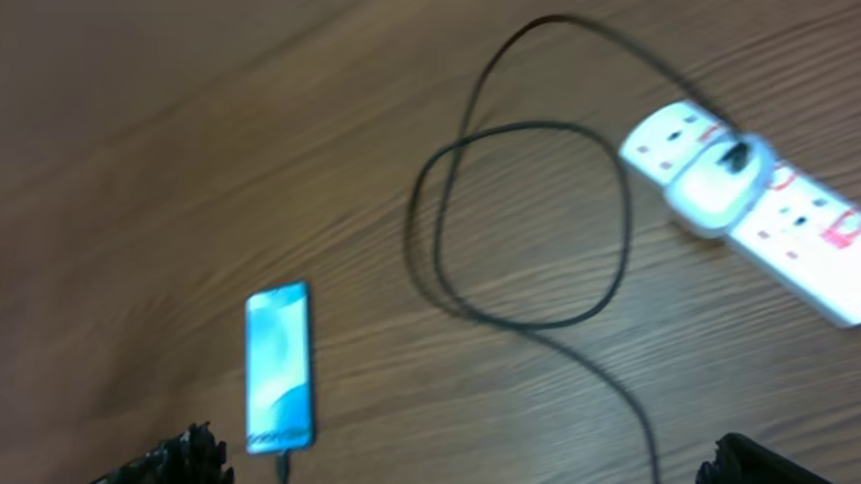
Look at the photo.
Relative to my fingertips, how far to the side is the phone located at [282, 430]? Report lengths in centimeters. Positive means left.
18.1
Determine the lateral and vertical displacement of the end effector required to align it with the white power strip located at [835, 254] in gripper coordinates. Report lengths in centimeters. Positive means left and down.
(-23.6, 5.1)
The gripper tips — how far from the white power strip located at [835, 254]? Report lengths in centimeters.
33.4
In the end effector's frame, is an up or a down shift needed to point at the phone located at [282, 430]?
down
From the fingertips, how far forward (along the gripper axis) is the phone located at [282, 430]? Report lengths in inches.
11.3
